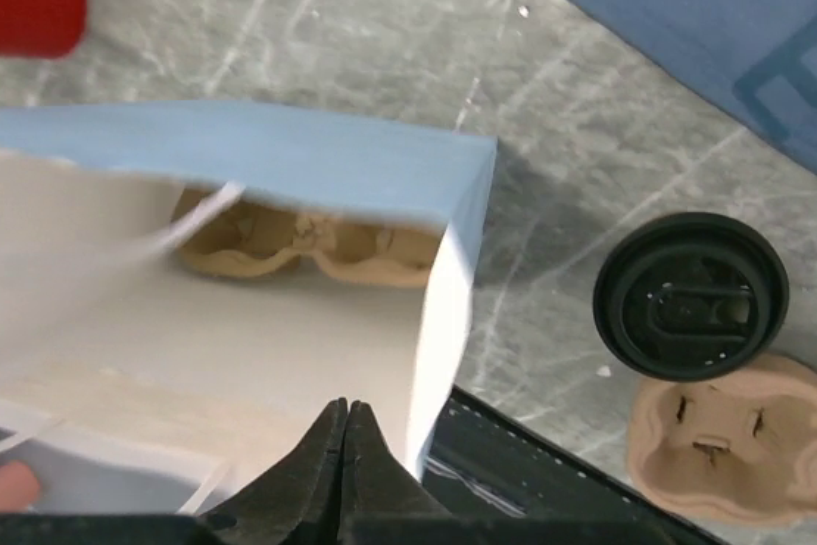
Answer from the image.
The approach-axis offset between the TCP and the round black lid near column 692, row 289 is 11.7 centimeters.
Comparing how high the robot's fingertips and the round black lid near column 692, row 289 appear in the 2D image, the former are lower.
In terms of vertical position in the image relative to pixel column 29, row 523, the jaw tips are further up.
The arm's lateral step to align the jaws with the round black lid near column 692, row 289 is 16.0 centimeters right.
